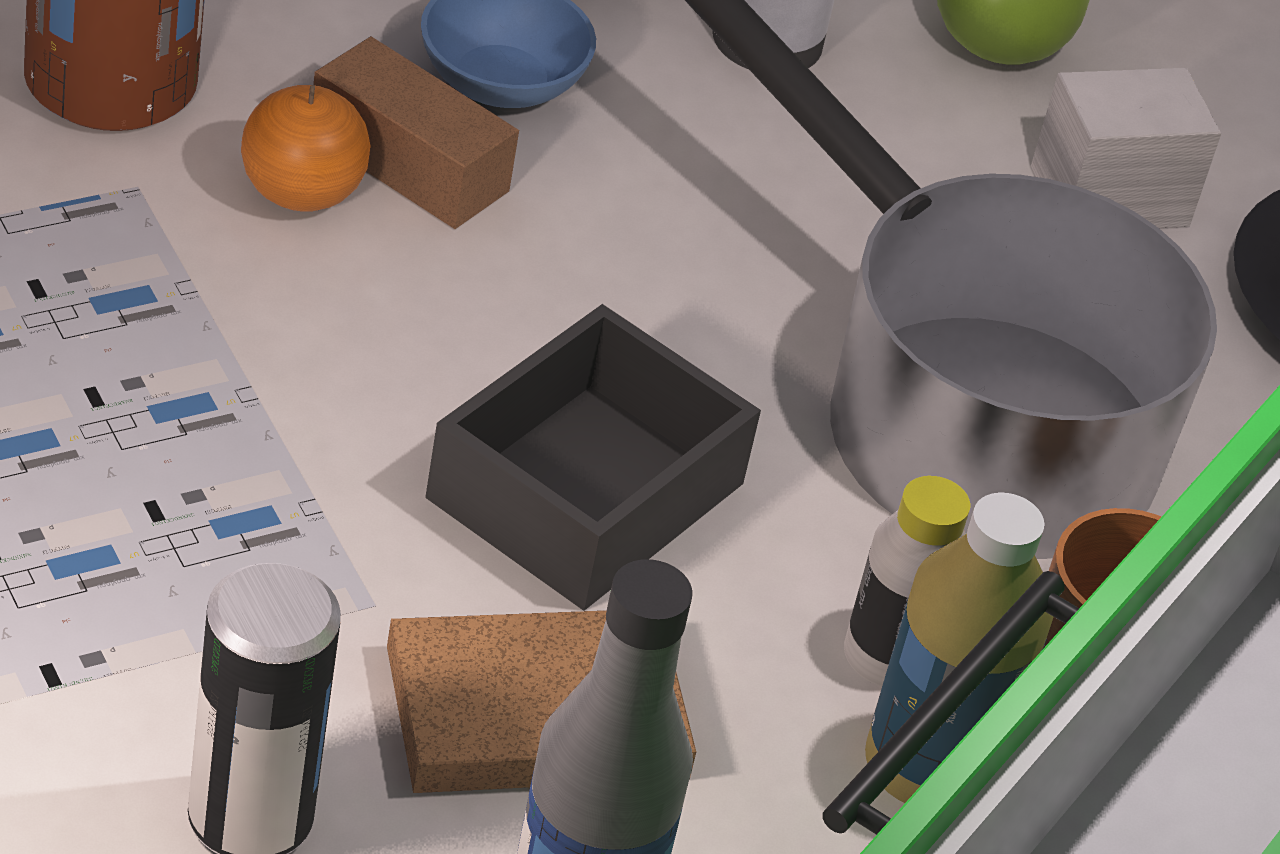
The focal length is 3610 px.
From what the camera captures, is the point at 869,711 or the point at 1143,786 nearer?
the point at 1143,786

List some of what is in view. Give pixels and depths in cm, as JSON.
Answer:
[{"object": "tray", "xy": [591, 454], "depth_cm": 170.2}, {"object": "box", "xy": [1130, 140], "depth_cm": 183.7}]

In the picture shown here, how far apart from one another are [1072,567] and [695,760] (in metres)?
0.194

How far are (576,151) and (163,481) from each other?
12.88 inches

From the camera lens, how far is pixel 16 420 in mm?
1666

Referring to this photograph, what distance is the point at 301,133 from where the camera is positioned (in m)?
1.758

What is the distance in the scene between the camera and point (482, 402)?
5.413 feet

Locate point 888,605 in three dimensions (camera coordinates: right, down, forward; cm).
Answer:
(11.0, 7.9, 159.5)

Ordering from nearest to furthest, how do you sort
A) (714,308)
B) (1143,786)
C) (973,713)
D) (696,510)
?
1. (1143,786)
2. (973,713)
3. (696,510)
4. (714,308)

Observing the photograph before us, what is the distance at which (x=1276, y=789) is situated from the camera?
1.418m

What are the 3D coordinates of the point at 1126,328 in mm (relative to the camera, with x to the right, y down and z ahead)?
(240, -49, 1777)

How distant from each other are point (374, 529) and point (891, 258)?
0.292 metres

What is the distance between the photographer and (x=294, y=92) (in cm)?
177.4

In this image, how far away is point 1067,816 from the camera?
1.392m

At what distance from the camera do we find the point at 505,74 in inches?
74.54

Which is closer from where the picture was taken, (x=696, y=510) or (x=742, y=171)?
(x=696, y=510)

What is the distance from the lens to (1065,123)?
1859 millimetres

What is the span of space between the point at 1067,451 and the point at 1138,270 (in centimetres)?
14.7
